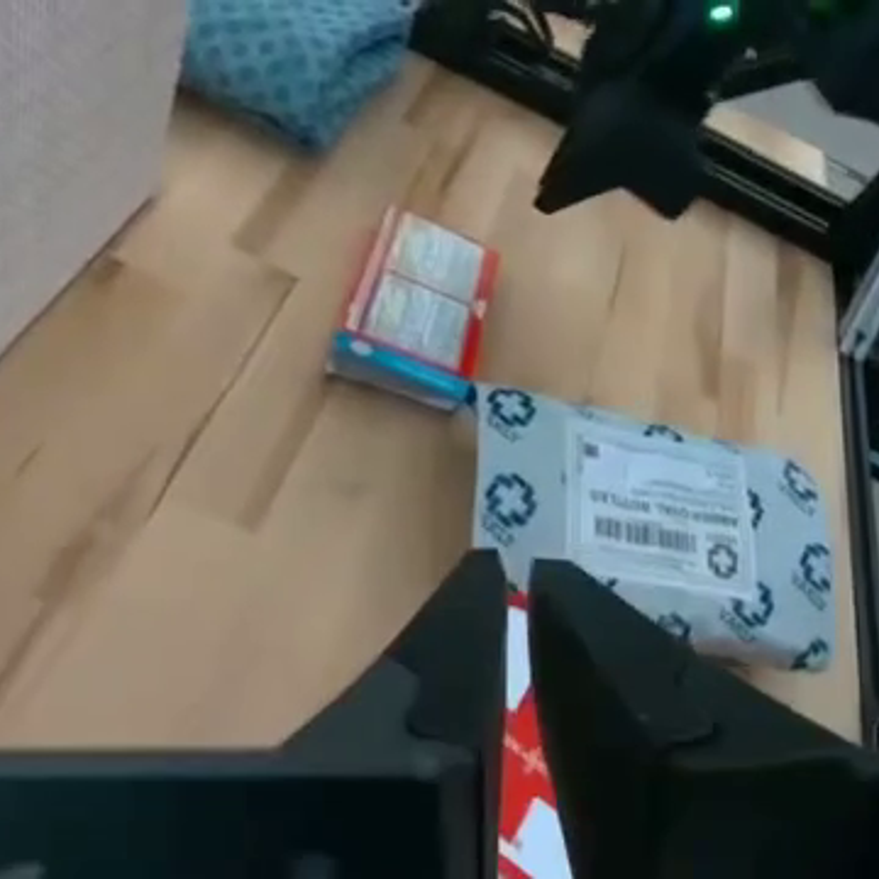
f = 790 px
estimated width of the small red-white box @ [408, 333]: 7.4cm
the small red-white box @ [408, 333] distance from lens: 42.8cm
